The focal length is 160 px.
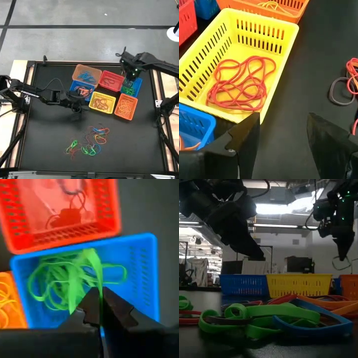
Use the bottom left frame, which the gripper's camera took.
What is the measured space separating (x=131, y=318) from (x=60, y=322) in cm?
17.4

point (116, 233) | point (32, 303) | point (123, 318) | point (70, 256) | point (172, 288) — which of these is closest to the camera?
point (123, 318)

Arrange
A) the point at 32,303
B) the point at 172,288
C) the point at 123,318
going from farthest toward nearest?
the point at 172,288 → the point at 32,303 → the point at 123,318

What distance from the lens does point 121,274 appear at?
9.30 inches

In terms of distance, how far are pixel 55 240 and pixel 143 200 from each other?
0.442ft

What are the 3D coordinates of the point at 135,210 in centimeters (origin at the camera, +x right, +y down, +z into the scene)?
(6.2, -7.9, 22.1)

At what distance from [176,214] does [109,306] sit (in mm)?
210

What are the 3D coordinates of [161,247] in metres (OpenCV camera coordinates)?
(0.104, -0.031, 0.238)

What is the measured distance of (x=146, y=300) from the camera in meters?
0.21

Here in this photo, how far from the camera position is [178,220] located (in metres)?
0.23

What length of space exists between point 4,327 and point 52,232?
158 millimetres

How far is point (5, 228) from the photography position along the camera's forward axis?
151 millimetres

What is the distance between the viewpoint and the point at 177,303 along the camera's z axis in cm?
26.6

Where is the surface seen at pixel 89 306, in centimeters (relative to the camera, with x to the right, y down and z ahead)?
(0.0, 1.8, 7.6)

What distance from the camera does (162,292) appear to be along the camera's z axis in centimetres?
25.8

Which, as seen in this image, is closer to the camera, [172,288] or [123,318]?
[123,318]

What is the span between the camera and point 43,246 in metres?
0.16

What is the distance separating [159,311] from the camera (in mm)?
266

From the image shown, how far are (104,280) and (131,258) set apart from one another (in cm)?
4.8

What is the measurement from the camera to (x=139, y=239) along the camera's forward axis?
0.17 meters

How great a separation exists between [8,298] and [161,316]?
24.0 centimetres

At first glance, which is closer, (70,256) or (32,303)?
(32,303)
